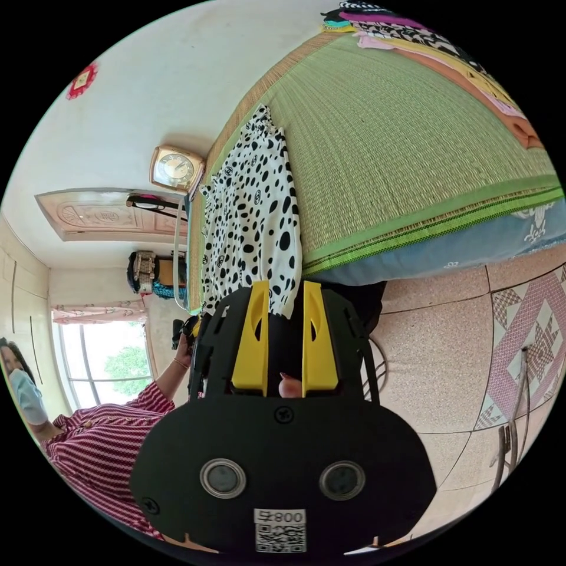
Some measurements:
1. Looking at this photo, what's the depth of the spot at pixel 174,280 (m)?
1.008 meters.
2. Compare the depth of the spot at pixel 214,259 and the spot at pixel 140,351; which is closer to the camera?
The spot at pixel 214,259.
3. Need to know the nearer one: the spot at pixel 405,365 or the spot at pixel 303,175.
The spot at pixel 303,175.
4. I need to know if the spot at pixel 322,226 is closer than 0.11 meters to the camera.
No.
